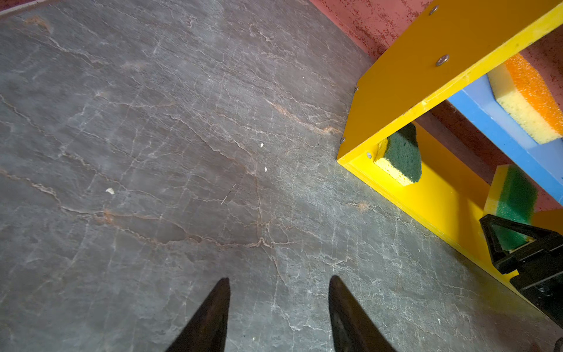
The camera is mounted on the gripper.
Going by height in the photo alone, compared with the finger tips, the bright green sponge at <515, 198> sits higher.
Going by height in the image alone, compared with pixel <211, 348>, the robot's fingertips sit higher.
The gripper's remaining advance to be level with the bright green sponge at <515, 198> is 18.5 centimeters.
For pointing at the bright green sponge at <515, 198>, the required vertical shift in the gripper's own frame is down.
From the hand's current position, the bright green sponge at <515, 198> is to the right.
